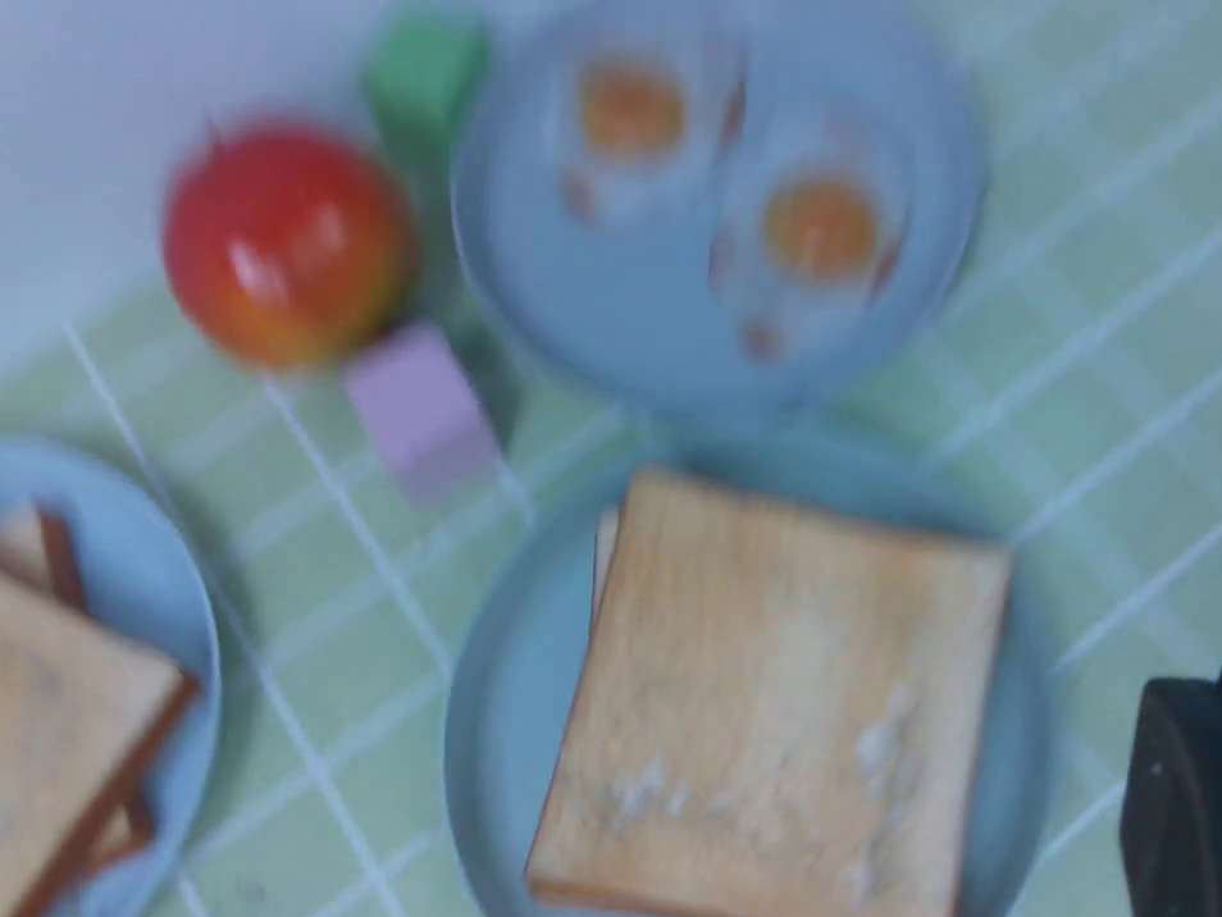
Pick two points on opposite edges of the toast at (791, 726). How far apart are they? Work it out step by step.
True size ≈ 12.2 cm
Endpoints: (580, 681), (972, 766)
Size in the image = √((972 - 580)² + (766 - 681)²) = 401 px
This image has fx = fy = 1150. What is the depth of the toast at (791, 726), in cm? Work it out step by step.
Depth = focal length × true size / size in the image = 1150 × 12.2 / 401 = 35.0 cm
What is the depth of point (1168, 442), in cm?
45.7
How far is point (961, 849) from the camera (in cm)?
34.2
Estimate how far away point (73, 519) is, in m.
0.429
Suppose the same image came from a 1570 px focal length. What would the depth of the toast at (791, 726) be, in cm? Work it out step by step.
Depth = focal length × true size / size in the image = 1570 × 12.2 / 401 = 47.8 cm
